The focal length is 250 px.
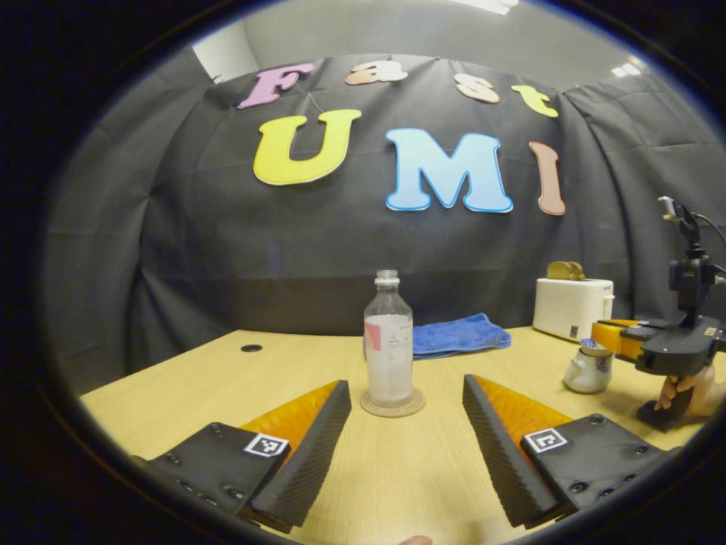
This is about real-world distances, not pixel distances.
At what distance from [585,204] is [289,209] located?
1027mm

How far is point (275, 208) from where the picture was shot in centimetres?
64.7

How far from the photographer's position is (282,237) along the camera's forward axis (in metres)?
0.649

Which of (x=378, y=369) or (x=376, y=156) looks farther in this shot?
(x=376, y=156)

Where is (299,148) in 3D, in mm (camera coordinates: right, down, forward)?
(-209, -429, 642)

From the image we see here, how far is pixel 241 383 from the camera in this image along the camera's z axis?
0.384m

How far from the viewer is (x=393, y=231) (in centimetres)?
61.7

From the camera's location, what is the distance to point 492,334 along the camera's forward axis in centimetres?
51.4

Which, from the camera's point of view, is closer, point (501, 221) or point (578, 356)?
point (578, 356)

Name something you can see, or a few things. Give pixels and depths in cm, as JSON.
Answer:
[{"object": "pale wood-grain bench", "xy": [216, 371], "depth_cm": 42.0}]

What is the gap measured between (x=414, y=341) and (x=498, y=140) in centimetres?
75.4

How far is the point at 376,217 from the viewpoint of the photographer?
2.036ft

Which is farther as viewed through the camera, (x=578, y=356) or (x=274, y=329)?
(x=274, y=329)

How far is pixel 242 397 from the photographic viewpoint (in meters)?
0.331

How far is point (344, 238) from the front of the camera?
2.071 feet

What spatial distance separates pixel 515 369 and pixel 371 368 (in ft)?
1.023

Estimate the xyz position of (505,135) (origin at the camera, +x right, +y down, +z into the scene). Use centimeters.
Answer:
(45.6, -53.5, 58.7)

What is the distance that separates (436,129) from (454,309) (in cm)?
63.2
